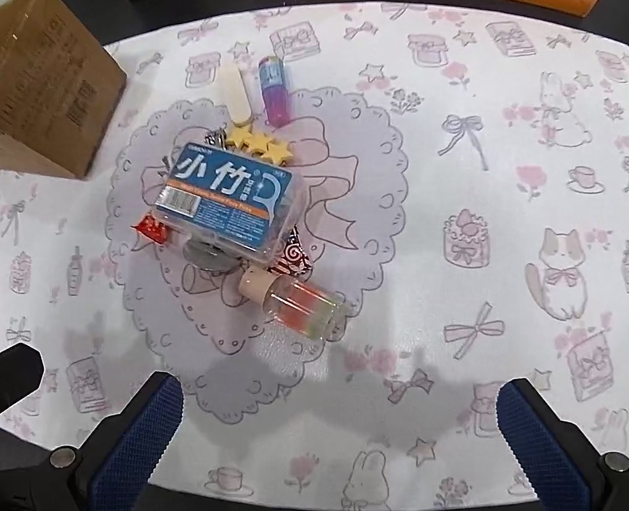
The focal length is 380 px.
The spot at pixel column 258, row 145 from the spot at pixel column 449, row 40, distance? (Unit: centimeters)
approximately 17.9 centimeters
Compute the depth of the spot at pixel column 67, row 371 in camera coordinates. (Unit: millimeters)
approximately 252 millimeters
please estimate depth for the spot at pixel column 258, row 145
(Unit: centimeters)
approximately 25.2 centimeters
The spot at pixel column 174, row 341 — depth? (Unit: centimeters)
approximately 24.4 centimeters
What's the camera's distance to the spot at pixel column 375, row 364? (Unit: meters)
approximately 0.225 meters
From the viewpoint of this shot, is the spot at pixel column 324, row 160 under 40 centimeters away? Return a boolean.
true
